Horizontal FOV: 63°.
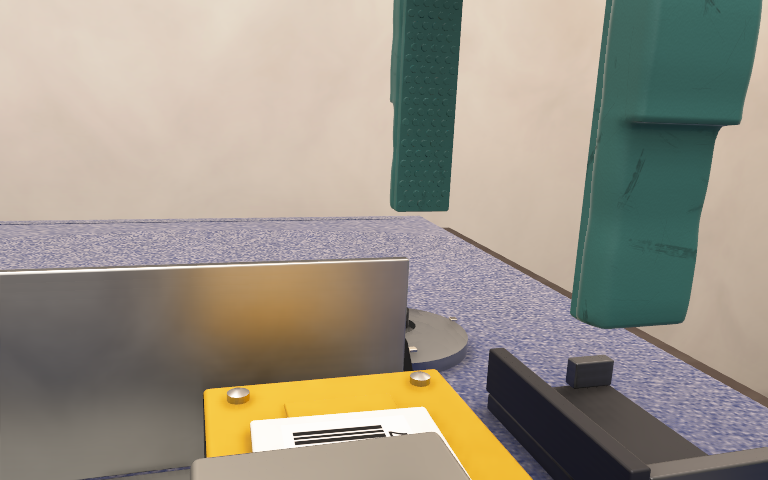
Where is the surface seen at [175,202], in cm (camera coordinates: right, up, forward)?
(-52.9, 9.5, 160.5)

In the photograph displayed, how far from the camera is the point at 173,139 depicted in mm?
1570

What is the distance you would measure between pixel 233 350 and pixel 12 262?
693mm

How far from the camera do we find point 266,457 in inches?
8.49

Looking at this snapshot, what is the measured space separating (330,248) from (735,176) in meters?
1.62

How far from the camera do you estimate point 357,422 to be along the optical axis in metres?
0.31

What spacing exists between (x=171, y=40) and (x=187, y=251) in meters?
0.71

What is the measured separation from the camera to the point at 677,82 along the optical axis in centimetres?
12.0

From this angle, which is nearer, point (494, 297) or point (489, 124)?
point (494, 297)

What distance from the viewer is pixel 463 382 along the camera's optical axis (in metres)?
0.61

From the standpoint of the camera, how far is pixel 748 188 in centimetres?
212.8

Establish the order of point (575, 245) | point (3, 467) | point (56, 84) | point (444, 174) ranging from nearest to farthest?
point (444, 174)
point (3, 467)
point (56, 84)
point (575, 245)

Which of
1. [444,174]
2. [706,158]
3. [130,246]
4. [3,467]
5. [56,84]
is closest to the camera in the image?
[706,158]

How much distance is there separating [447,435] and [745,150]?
7.081 feet

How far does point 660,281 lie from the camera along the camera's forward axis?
13.5 centimetres

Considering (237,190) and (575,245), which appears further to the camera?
(575,245)

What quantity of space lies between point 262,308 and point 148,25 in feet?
4.29

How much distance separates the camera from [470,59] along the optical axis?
1.75 m

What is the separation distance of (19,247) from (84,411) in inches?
29.62

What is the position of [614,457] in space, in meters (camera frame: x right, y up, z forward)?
(0.141, -0.133, 0.387)

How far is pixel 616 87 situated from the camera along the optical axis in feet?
0.41

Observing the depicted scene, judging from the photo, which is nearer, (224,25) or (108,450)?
(108,450)

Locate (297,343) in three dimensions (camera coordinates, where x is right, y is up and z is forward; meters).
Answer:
(-0.058, -0.070, 0.427)
